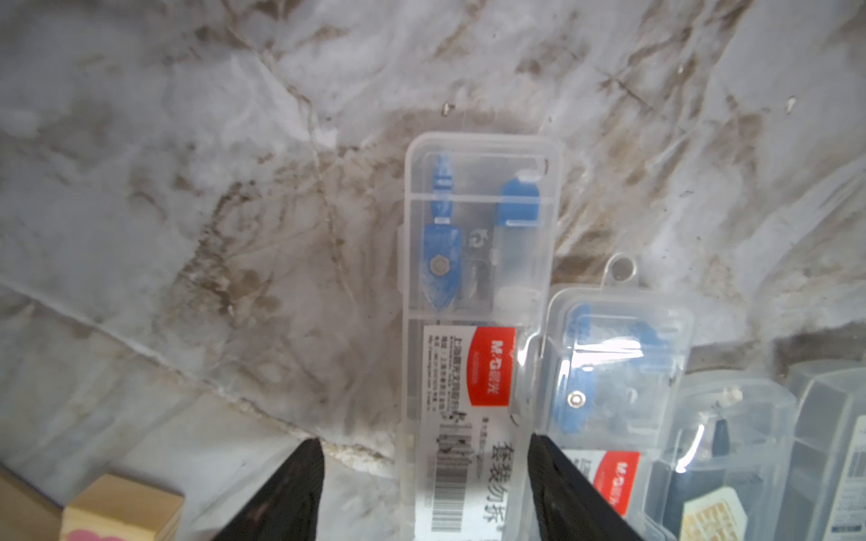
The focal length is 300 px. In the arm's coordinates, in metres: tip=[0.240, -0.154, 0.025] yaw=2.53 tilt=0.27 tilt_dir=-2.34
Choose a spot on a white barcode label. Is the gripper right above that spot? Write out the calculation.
White barcode label: at (464, 455)
Where the gripper would land: (428, 449)
Error right in the image ≈ 0.012 m
Error up in the image ≈ -0.001 m
Image right, in the arm's axes = (cos(yaw), sin(yaw)) = (cos(2.53), sin(2.53)) = (-0.819, 0.574)
Image up, in the arm's axes = (-sin(yaw), cos(yaw)) = (-0.574, -0.819)
Move = error right × image right + error up × image up = 0.012 × (-0.819, 0.574) + (-0.001) × (-0.574, -0.819) = (-0.009, 0.008) m
New position = tip + move = (0.240, -0.154) + (-0.009, 0.008) = (0.231, -0.146) m
Length of the move = √((-0.009)² + 0.008²) = 0.012 m
Lined up (within 0.02 m)? 0.012 < 0.02, so yes
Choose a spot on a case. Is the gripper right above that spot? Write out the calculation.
Case: at (482, 183)
Where the gripper would land: (428, 449)
Error right in the image ≈ 0.018 m
Error up in the image ≈ 0.077 m
Image right, in the arm's axes = (cos(yaw), sin(yaw)) = (cos(2.53), sin(2.53)) = (-0.819, 0.574)
Image up, in the arm's axes = (-sin(yaw), cos(yaw)) = (-0.574, -0.819)
Move = error right × image right + error up × image up = 0.018 × (-0.819, 0.574) + 0.077 × (-0.574, -0.819) = (-0.059, -0.053) m
New position = tip + move = (0.240, -0.154) + (-0.059, -0.053) = (0.181, -0.207) m
Length of the move = √((-0.059)² + (-0.053)²) = 0.079 m
Lined up (within 0.02 m)? 0.079 ≥ 0.02, so no
